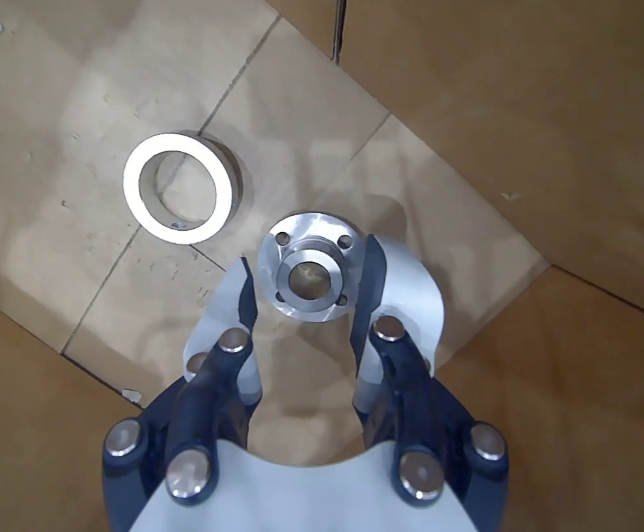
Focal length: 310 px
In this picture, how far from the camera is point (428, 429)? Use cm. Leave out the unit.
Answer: 6.8
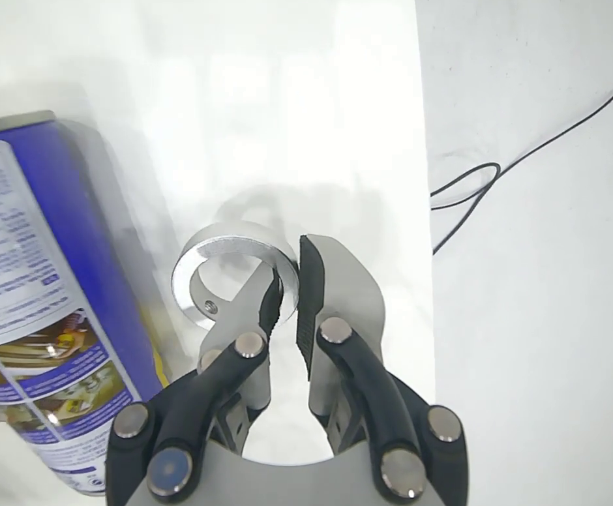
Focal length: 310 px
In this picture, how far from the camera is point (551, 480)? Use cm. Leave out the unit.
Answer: 125.3
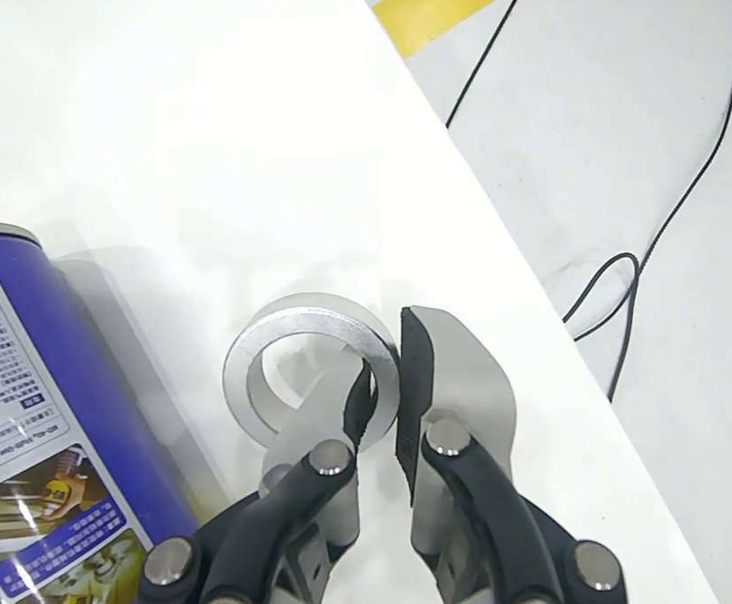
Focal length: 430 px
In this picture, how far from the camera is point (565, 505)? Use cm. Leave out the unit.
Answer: 14.9
